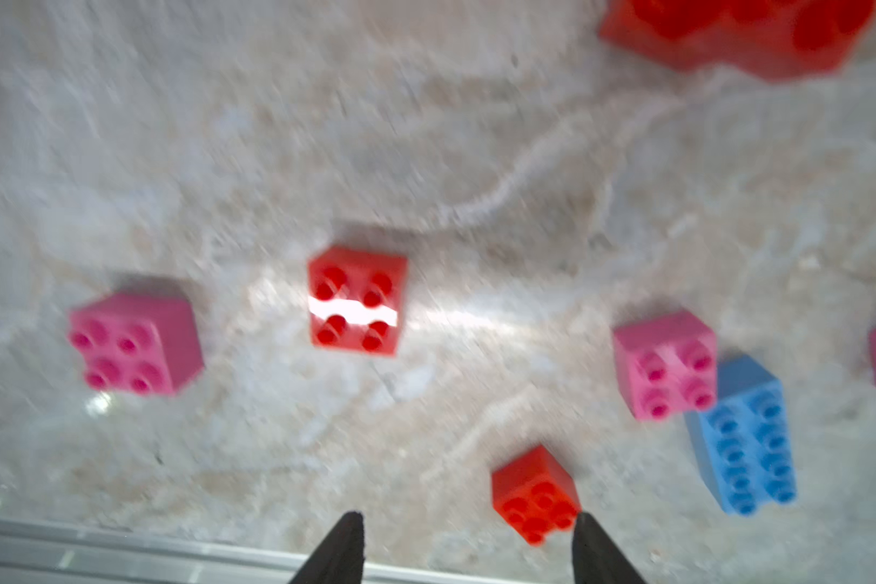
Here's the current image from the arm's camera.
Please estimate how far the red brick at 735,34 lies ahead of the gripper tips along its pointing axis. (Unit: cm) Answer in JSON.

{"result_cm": 4.8}

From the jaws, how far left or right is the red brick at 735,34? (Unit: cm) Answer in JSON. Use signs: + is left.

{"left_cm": -6.4}

